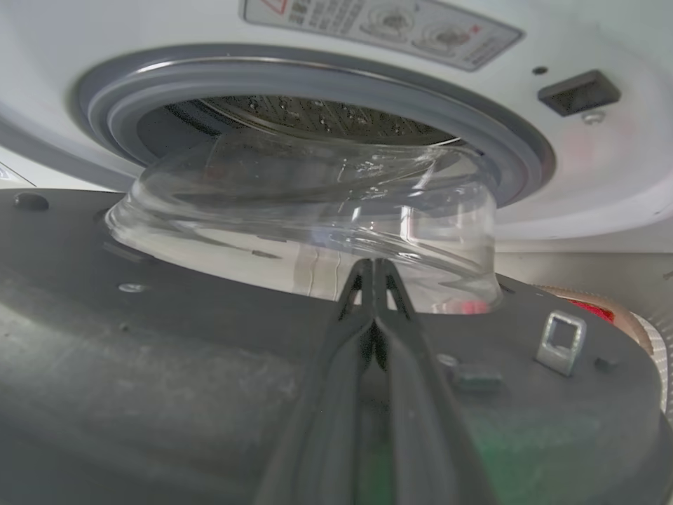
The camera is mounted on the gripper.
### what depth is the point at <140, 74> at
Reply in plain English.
Roughly 15.4 cm from the viewpoint.

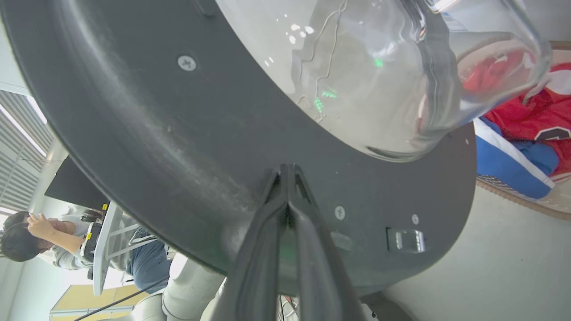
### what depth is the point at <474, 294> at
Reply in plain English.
Roughly 44.7 cm from the viewpoint.

